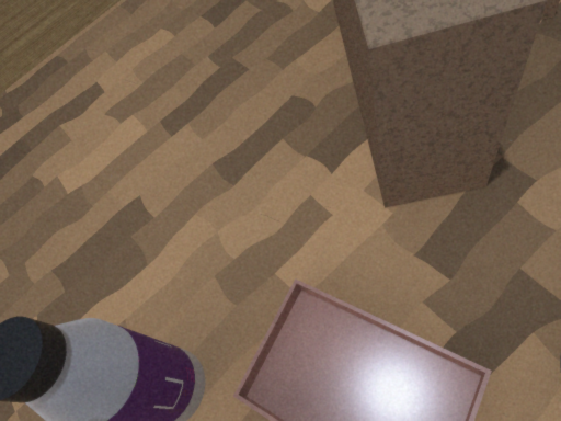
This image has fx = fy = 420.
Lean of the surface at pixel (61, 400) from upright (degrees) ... 22
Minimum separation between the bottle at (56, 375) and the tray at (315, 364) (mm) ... 25
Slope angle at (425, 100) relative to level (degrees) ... 90
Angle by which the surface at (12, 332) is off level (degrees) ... 0
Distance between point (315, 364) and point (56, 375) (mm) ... 139
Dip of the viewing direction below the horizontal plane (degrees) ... 59
